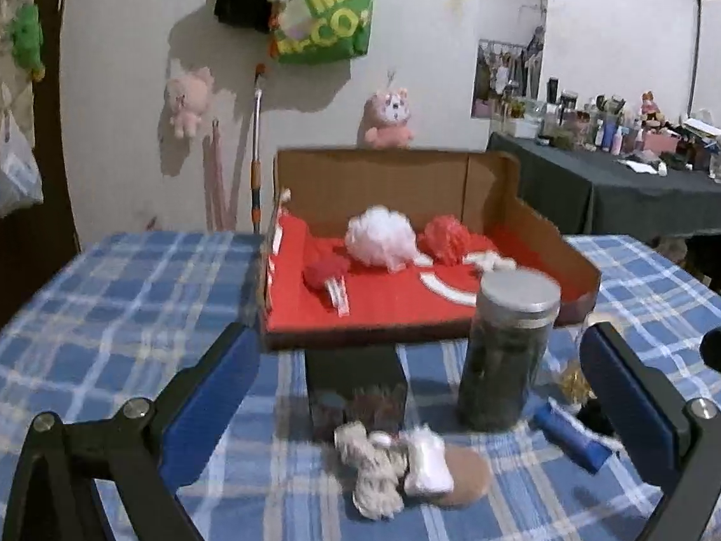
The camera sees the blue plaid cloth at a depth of 0.35 m.
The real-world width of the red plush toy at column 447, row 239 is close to 0.07 m.
